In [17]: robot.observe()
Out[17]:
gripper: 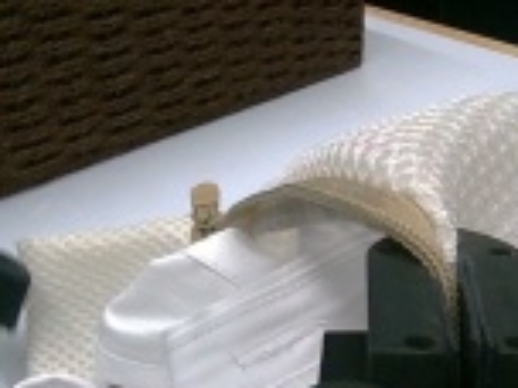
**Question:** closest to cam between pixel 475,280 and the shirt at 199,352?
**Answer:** pixel 475,280

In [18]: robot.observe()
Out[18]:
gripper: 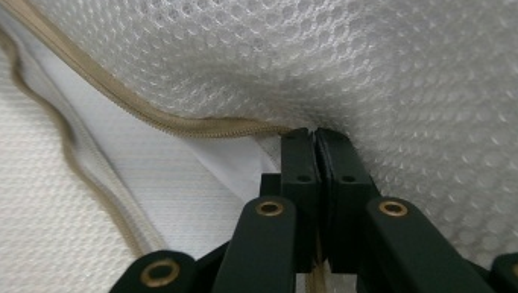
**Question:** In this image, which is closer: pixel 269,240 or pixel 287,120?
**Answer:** pixel 269,240

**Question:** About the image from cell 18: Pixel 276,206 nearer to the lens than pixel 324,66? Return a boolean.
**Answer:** true

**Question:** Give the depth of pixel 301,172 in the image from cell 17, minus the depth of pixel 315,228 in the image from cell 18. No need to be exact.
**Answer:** 0.09 metres

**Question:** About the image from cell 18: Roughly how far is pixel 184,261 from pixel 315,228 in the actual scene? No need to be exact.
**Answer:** 0.03 metres

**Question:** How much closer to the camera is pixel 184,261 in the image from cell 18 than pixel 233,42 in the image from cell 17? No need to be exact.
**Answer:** 0.38 metres

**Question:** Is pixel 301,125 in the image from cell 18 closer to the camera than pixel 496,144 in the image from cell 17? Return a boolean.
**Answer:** true

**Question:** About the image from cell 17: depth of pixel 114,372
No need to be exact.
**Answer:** 0.20 metres

